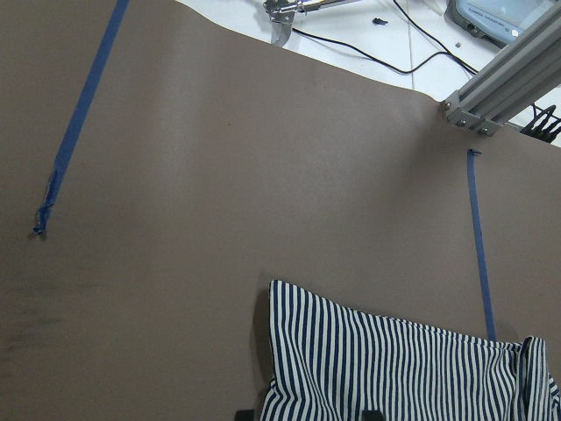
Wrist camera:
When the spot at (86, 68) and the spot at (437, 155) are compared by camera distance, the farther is the spot at (437, 155).
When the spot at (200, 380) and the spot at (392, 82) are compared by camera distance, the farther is the spot at (392, 82).
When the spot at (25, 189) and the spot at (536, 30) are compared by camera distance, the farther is the spot at (536, 30).
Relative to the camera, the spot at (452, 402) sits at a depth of 348 millimeters.
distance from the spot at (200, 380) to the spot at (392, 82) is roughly 536 millimeters
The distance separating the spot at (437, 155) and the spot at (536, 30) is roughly 147 millimeters.
